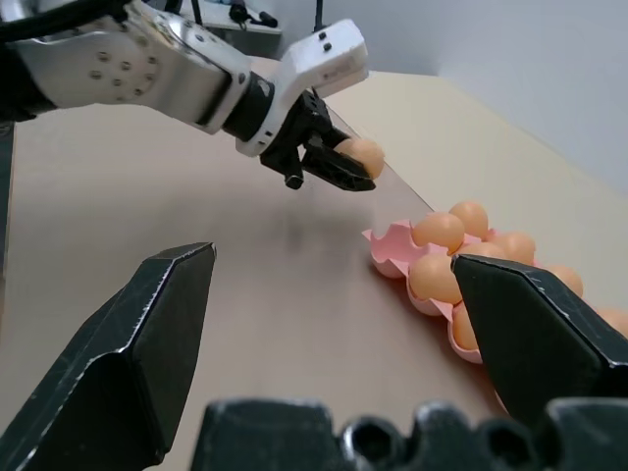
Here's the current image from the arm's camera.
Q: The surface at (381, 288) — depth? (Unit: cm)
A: 31.6
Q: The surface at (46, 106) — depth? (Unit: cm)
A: 22.8
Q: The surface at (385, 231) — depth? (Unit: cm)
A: 37.7
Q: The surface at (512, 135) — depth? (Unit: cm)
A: 67.9
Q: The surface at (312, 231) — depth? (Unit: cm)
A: 35.6
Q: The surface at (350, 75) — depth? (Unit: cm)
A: 28.1
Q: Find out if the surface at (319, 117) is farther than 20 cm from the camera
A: Yes
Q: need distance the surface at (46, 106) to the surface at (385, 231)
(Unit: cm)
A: 28.4
